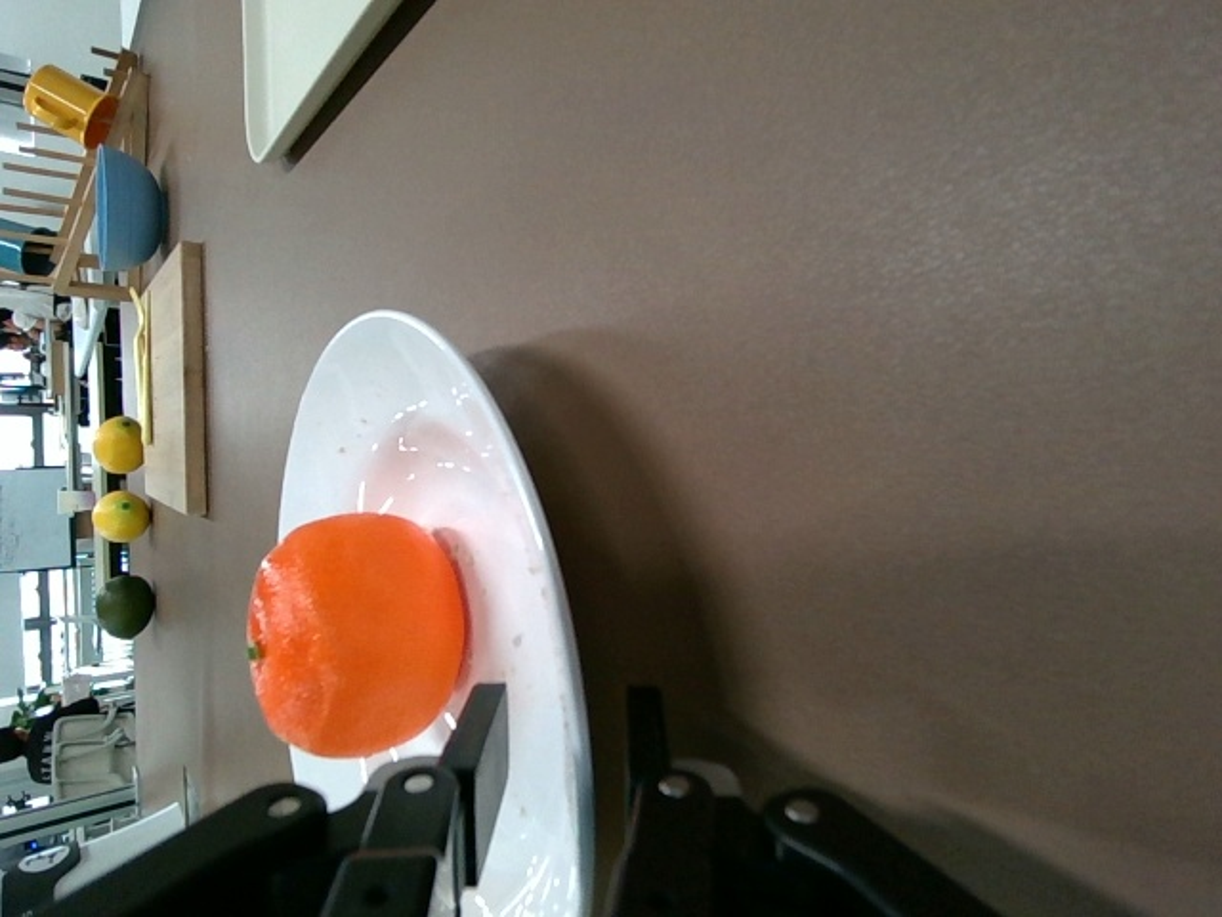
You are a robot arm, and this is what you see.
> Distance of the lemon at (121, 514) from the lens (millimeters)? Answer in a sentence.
Looking through the camera, the lemon at (121, 514) is about 978 millimeters away.
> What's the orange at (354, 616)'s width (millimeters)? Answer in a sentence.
The estimated width of the orange at (354, 616) is 64 millimeters.
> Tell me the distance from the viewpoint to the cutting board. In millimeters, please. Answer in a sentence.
The cutting board is at a depth of 683 millimeters.
